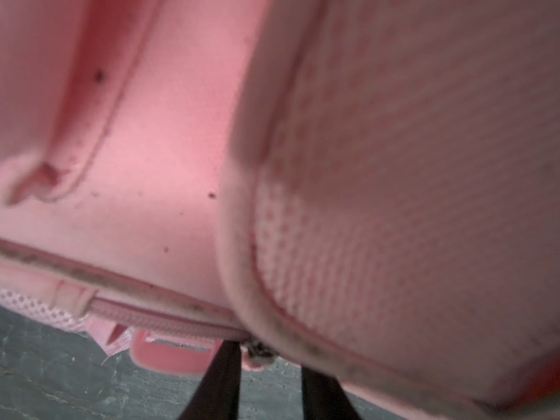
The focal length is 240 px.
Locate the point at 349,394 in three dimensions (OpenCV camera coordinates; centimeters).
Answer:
(4.6, 11.6, 15.9)

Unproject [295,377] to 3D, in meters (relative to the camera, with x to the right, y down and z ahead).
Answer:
(0.010, 0.103, 0.156)

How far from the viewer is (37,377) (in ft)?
0.524

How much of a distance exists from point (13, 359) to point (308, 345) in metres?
0.225

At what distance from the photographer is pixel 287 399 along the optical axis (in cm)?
16.0

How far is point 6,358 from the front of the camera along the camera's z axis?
0.513 feet

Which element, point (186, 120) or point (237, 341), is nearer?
point (186, 120)

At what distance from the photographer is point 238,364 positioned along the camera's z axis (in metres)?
0.082

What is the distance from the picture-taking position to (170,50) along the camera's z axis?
44mm

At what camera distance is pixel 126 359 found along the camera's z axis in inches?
6.10

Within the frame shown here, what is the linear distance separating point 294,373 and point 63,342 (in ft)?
0.513

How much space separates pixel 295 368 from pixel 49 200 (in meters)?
0.156

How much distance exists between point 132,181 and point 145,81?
0.020 m

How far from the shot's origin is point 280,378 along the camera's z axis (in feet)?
0.513

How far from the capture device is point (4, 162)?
0.151ft

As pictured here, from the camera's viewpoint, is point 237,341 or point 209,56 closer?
point 209,56

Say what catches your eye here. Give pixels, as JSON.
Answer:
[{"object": "closed zip", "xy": [166, 322]}]
